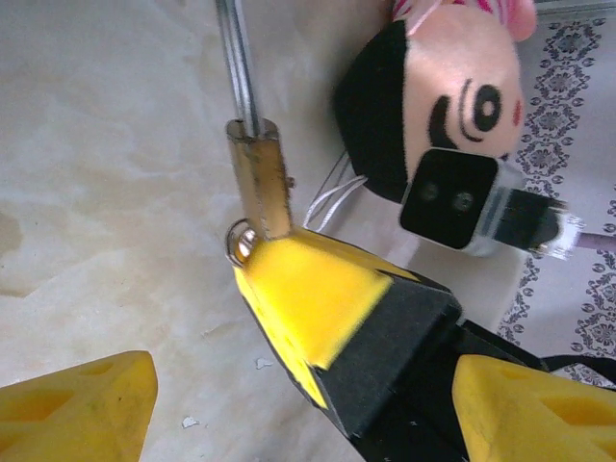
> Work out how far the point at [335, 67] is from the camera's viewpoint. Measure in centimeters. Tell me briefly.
Approximately 21.7 cm.
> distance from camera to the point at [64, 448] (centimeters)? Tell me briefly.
Roughly 6.0 cm.
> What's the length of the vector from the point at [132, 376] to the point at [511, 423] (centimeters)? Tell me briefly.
Roughly 7.8 cm.
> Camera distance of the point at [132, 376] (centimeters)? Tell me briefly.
Somewhere near 8.2 cm.
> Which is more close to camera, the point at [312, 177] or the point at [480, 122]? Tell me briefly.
Going with the point at [480, 122].
